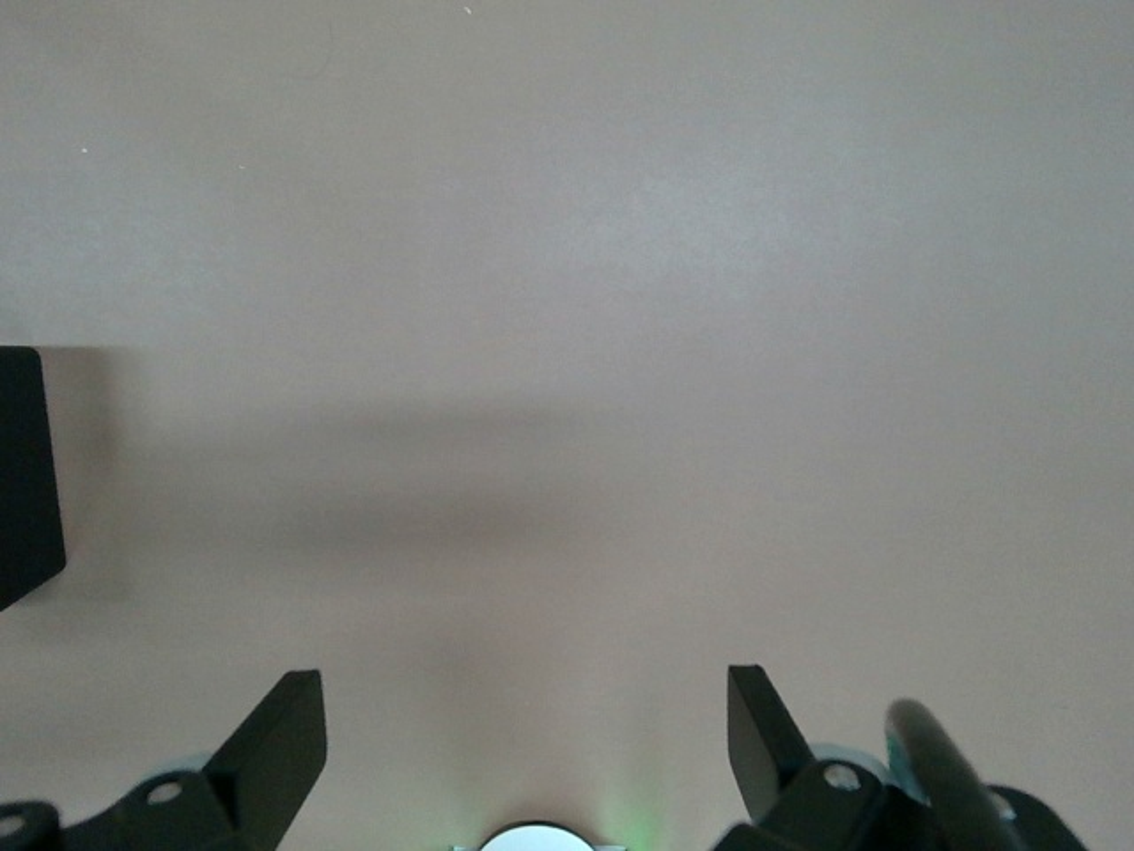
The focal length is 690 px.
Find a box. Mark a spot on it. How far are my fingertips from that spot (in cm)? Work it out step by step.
Where the fingertips would meet: at (526, 678), depth ≈ 16.4 cm
Box: at (27, 472), depth ≈ 62.0 cm
Ahead = object depth - fingertip depth = 62.0 - 16.4 = 45.6 cm
Right of the fingertips ≈ -48.6 cm
Down from the fingertips ≈ -1.9 cm
Total distance = sqrt(ahead^2 + right^2 + down^2) = sqrt(45.6^2 + (-48.6)^2 + (-1.9)^2) = 66.7 cm
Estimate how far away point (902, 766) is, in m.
0.30
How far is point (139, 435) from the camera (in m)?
0.65
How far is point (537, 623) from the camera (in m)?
0.68
